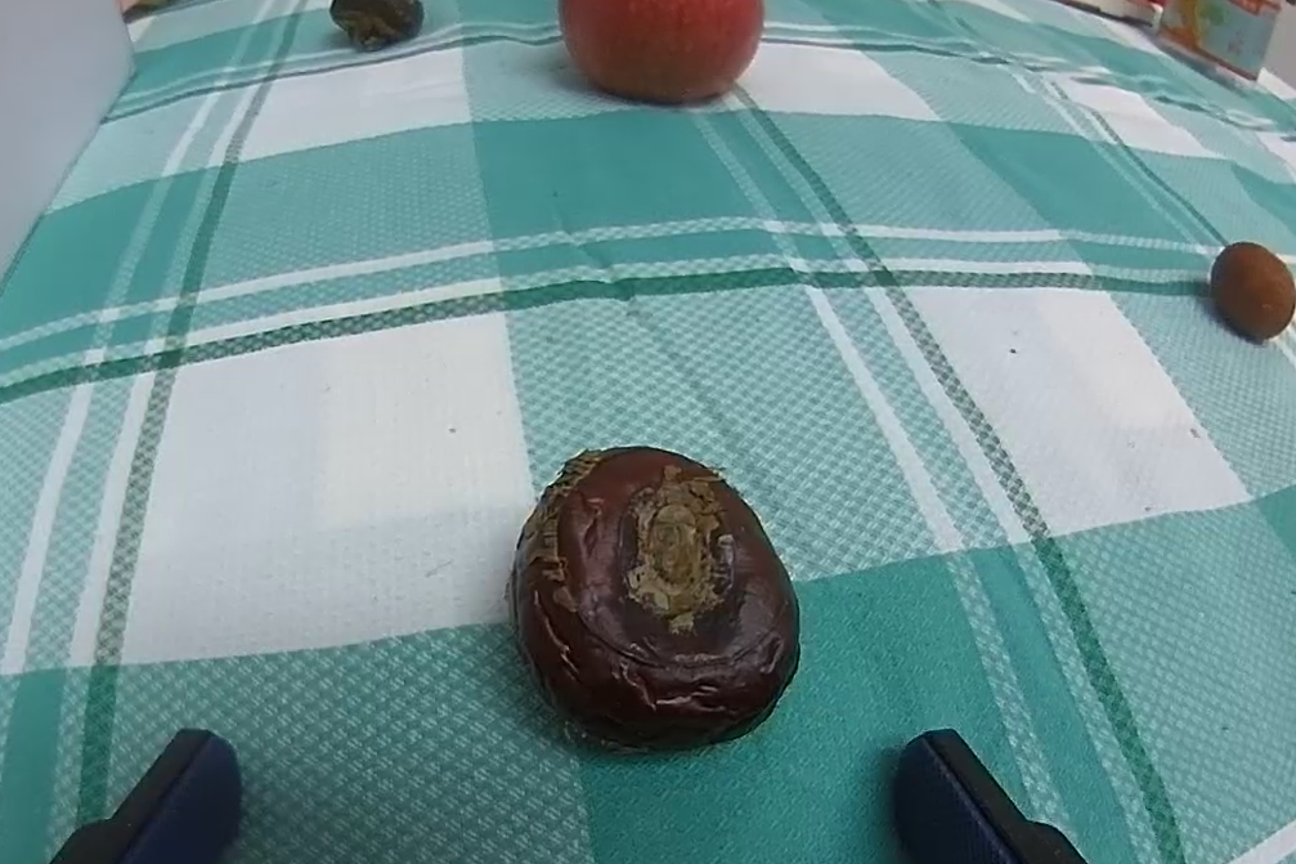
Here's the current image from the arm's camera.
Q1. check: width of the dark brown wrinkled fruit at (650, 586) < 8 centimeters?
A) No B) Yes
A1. B

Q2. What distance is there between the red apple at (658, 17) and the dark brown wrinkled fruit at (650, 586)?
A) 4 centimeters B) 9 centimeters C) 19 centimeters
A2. C

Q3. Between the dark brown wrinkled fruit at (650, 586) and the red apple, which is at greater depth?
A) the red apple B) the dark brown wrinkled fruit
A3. A

